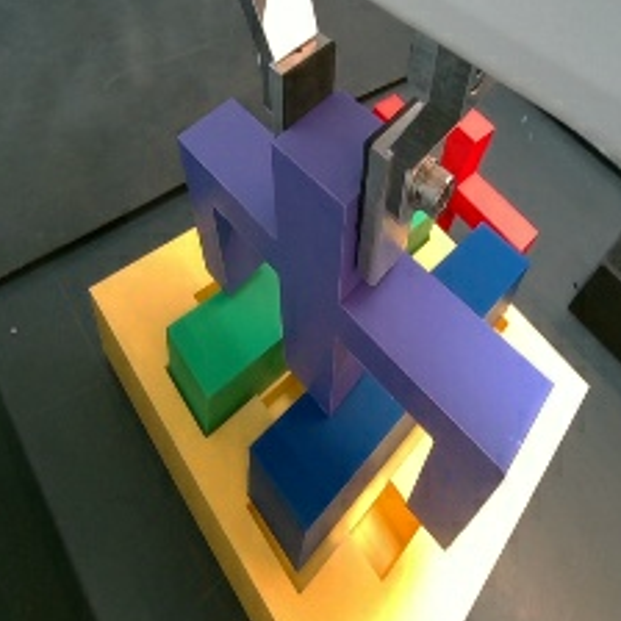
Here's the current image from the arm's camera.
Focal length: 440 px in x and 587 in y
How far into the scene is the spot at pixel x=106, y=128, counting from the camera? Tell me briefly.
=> About 32.7 cm from the camera.
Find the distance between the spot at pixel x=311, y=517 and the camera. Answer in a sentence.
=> I'd estimate 17.0 cm.
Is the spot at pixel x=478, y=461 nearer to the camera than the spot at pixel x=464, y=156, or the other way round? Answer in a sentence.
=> The spot at pixel x=478, y=461 is the nearer one.
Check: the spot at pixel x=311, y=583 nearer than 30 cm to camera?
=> yes
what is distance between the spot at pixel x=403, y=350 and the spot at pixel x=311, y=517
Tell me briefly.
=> Roughly 6.7 cm.
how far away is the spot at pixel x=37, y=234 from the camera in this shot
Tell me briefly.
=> Roughly 30.6 cm.
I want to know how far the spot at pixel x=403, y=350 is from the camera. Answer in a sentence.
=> The depth is 13.9 cm.
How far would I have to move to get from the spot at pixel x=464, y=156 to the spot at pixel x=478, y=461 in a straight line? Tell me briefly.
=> About 24.4 cm, straight-line.
